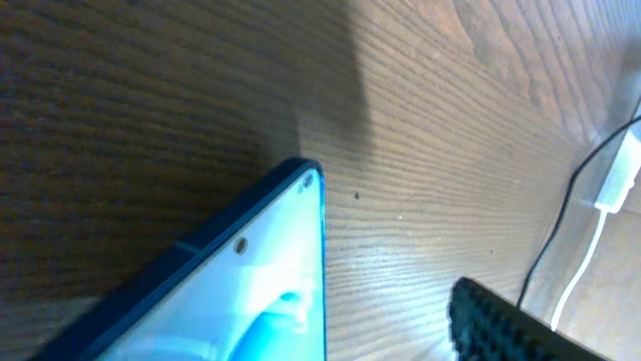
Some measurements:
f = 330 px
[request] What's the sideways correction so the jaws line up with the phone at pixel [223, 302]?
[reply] left 20 mm
